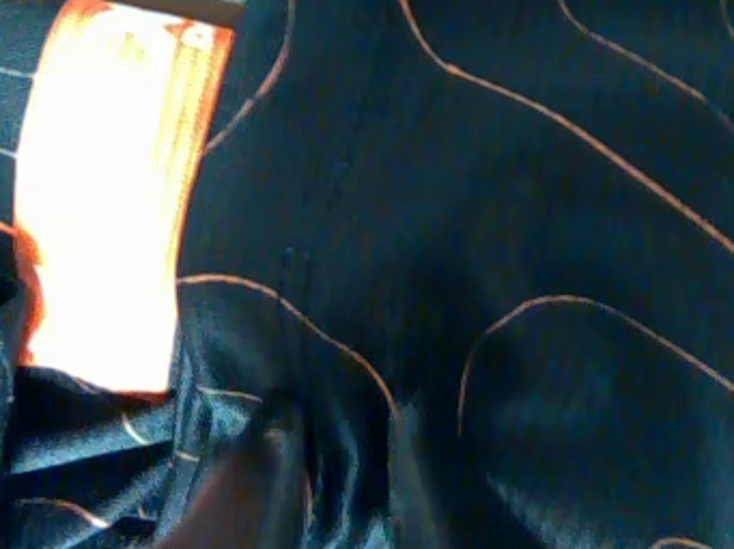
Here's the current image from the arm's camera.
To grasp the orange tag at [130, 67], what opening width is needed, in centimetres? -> about 2.3 centimetres
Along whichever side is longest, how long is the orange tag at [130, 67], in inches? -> about 2.1 inches
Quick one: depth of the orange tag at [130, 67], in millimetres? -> about 95 millimetres
